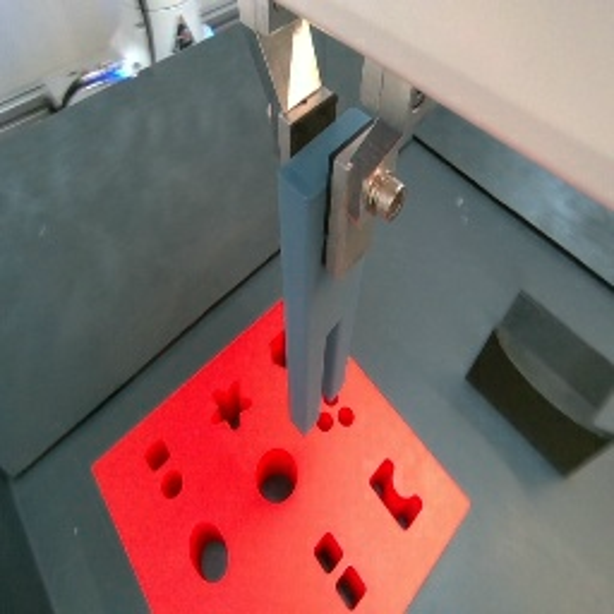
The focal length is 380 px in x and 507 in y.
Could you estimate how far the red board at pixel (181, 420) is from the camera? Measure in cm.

In camera coordinates, the red board at pixel (181, 420) has a depth of 33.6cm.

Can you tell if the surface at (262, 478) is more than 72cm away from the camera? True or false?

False.

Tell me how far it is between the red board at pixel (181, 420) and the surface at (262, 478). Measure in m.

The estimated distance from the surface at (262, 478) to the red board at pixel (181, 420) is 0.084m.

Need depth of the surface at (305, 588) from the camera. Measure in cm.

The z-distance from the camera to the surface at (305, 588) is 27.9cm.

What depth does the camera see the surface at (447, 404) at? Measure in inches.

The distance between the lens and the surface at (447, 404) is 16.0in.

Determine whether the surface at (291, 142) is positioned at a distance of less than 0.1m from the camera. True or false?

False.

